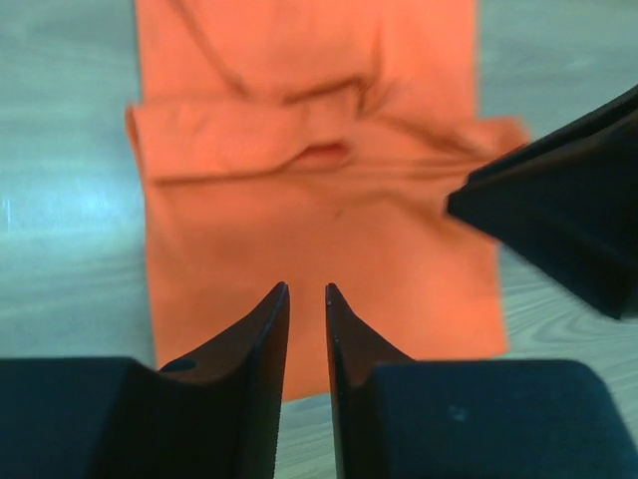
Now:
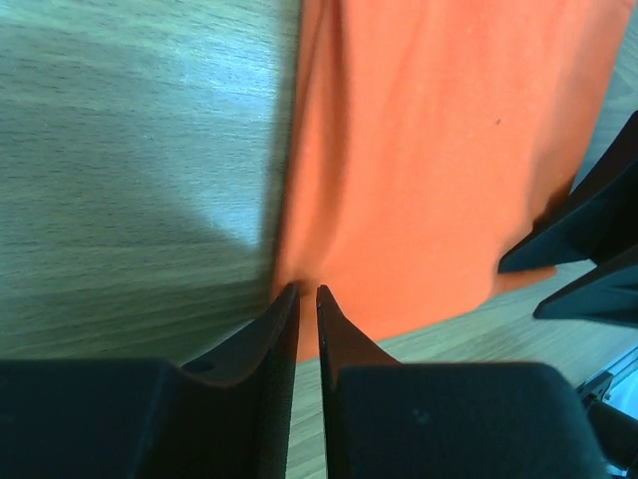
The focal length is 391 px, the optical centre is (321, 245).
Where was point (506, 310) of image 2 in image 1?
hidden
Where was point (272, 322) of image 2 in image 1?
on the gripper
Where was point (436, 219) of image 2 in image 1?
hidden
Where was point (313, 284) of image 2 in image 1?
hidden
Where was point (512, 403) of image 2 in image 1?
on the gripper
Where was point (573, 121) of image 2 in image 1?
hidden
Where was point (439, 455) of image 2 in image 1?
on the gripper
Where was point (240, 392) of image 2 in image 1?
on the gripper
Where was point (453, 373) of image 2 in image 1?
on the gripper
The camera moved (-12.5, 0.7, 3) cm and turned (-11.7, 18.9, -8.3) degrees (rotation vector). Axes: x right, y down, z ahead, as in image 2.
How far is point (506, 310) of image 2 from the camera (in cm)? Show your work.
Match in image 1: hidden, so can't triangulate
Estimated depth ≈ 28.8 cm
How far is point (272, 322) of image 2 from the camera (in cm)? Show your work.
Match in image 1: it moves with the camera, so can't triangulate
Estimated depth ≈ 10.3 cm
